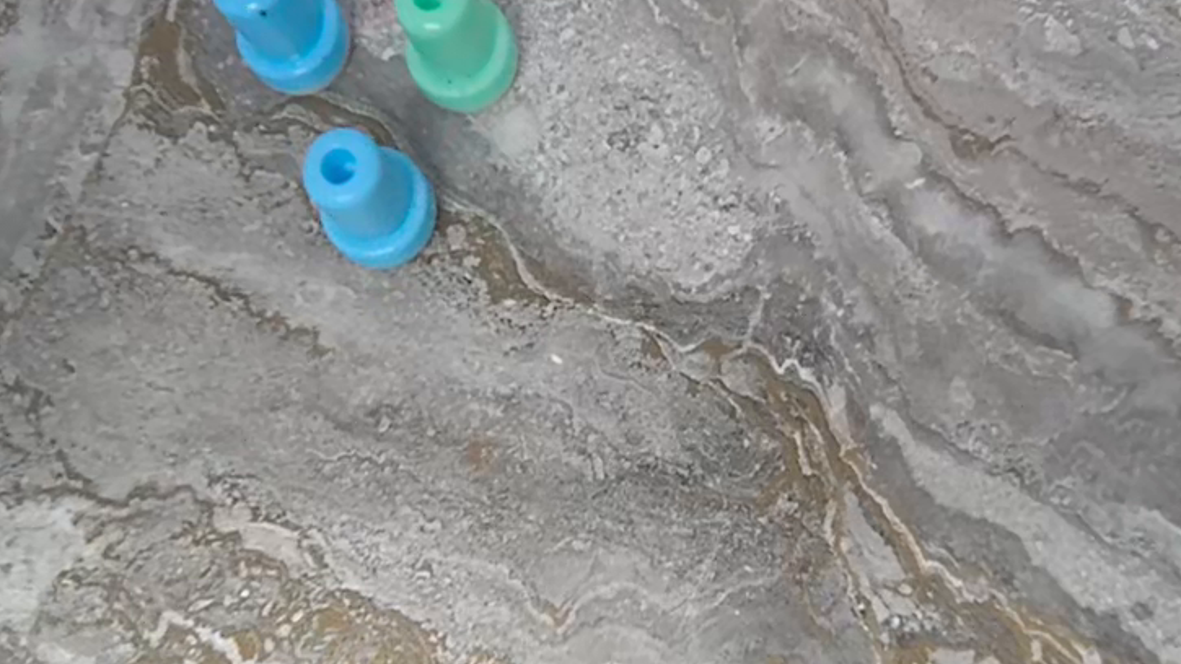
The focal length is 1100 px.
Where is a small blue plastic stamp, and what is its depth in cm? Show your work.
Location: (377, 202)
Endpoints: (304, 169), (429, 234)
Apparent span = sqrt((429 - 304)^2 + (234 - 169)^2) = 141 px
Physical span ≈ 3.2 cm
Distance from the camera = focal length * physical span / apparent span = 1100 * 3.2 / 141 = 25.0 cm
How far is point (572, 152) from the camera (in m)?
0.27
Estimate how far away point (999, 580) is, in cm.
25.1
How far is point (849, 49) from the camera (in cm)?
27.1
